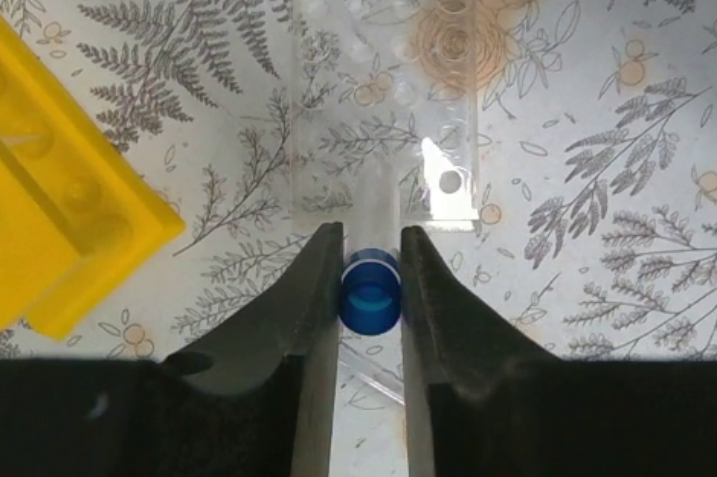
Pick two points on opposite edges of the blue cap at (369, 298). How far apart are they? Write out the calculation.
Real size ≈ 1.7 cm
Opposite edges: (369, 250), (369, 334)
Apparent size = 334 - 250 = 84 px
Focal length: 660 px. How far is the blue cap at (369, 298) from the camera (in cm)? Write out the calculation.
Distance from the camera = focal length × real size / apparent size = 660 × 1.7 / 84 = 13.4 cm
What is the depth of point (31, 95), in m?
0.280
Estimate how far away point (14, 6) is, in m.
0.295
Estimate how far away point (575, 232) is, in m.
0.294
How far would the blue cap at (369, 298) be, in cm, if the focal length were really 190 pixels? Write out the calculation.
Distance from the camera = focal length × real size / apparent size = 190 × 1.7 / 84 = 3.8 cm
